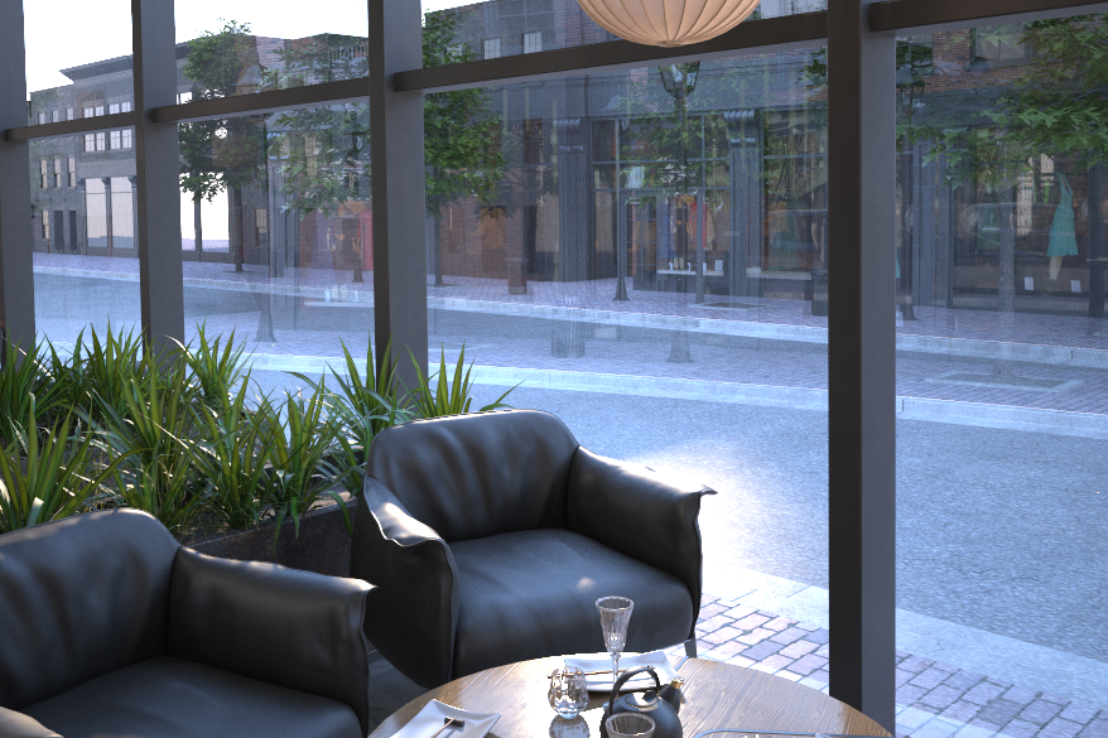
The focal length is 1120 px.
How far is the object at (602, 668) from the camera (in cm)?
253.6
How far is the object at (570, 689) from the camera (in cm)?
237.5
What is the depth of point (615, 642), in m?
2.356
